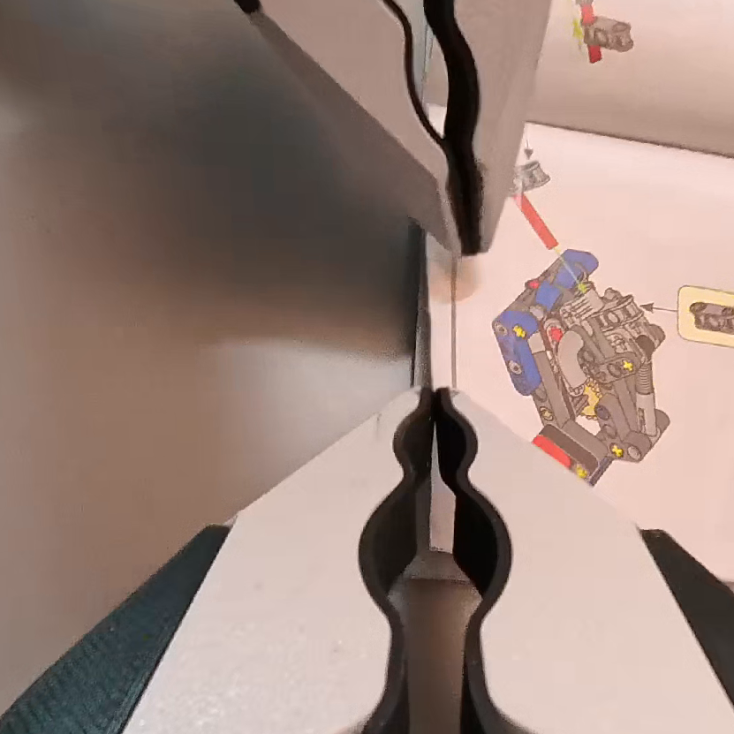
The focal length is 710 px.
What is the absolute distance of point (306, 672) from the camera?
0.072 m

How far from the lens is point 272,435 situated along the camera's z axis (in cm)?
16.9

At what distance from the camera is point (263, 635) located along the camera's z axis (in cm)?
7.7

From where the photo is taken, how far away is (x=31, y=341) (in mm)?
173

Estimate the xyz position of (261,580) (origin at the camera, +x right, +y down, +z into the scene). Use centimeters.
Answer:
(-1.2, 2.7, 8.5)

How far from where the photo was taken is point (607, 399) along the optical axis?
17.9 cm

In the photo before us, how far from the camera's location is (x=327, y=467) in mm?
106

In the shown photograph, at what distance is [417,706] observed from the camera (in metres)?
0.146

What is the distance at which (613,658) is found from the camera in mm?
70

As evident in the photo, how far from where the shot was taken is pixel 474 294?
0.184m

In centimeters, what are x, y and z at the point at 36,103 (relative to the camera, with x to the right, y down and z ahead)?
(-8.1, -6.3, 19.9)
